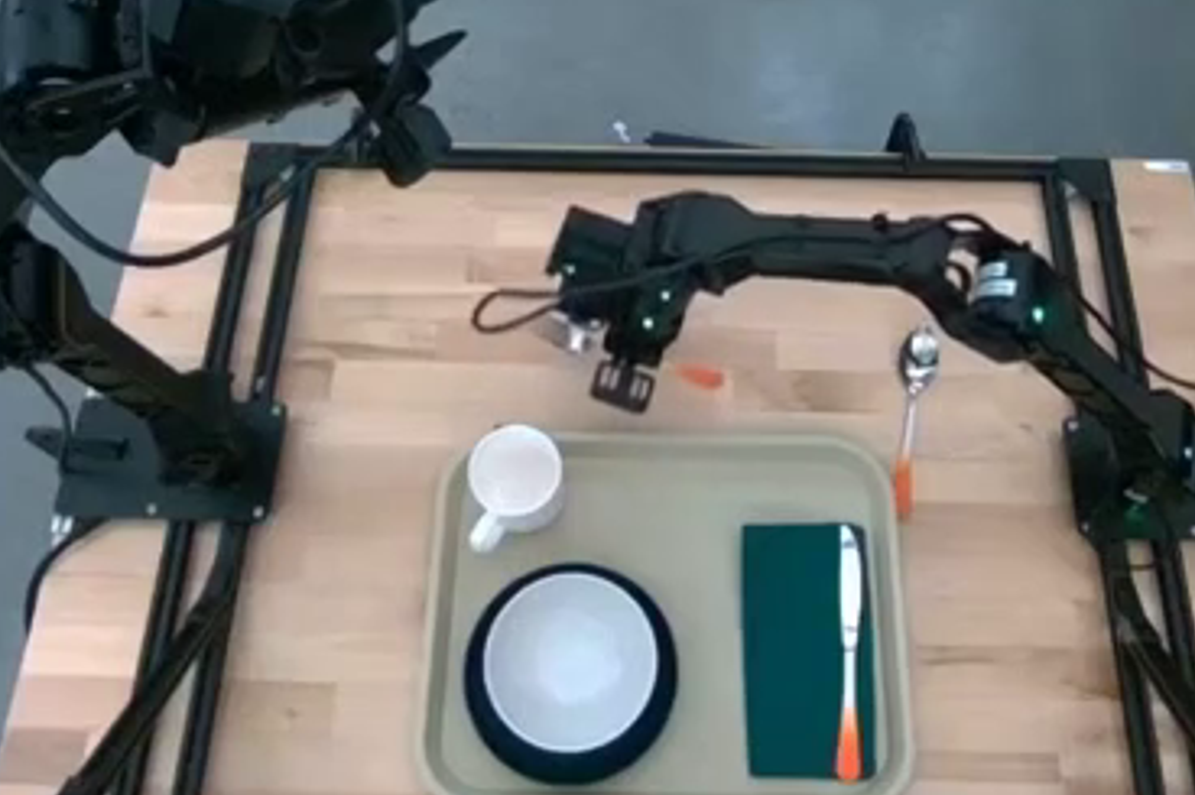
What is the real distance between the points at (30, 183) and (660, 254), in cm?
42.9
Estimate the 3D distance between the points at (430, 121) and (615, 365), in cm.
38.2
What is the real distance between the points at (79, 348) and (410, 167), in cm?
29.8
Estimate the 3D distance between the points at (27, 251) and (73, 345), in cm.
6.9
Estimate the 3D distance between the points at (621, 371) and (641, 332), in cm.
4.1
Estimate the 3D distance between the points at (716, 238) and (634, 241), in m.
0.080
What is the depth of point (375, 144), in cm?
63.3
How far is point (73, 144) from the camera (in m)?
0.525
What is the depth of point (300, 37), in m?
0.580
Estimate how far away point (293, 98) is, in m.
0.585
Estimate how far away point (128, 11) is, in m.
0.512
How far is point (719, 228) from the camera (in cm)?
81.5
